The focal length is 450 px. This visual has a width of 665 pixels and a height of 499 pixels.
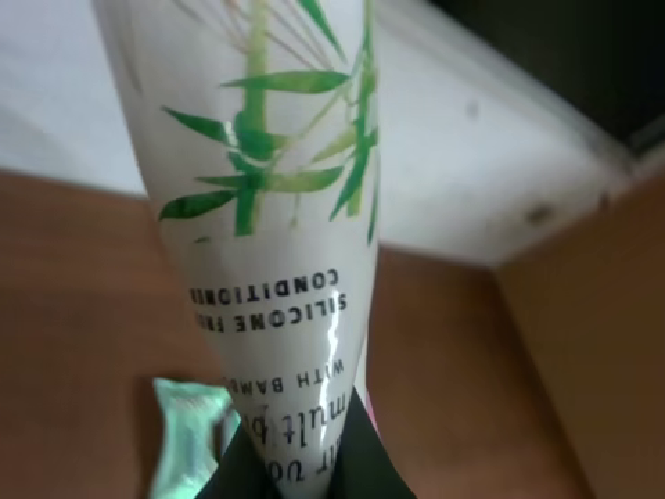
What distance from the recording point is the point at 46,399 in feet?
1.396

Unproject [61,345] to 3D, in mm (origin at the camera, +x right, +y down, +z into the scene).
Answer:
(-286, 102, 458)

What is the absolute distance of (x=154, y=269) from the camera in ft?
1.884

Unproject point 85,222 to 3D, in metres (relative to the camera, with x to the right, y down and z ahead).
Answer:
(-0.310, -0.034, 0.546)

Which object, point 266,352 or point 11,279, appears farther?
point 11,279

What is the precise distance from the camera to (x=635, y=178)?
94.0 centimetres

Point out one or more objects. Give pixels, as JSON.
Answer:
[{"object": "white bamboo-print conditioner tube", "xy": [273, 208]}]

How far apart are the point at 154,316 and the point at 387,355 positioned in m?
0.397

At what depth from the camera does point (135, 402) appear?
0.476 metres

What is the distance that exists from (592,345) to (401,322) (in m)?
0.467

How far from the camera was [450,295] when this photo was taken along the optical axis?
997mm

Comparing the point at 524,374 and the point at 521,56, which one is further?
the point at 524,374

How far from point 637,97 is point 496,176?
0.787ft

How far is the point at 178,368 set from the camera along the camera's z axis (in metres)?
0.527

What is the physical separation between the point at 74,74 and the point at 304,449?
0.496 meters

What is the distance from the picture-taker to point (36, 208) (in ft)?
1.693

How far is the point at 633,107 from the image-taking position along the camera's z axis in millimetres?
760

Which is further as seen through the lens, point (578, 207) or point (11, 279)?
point (578, 207)
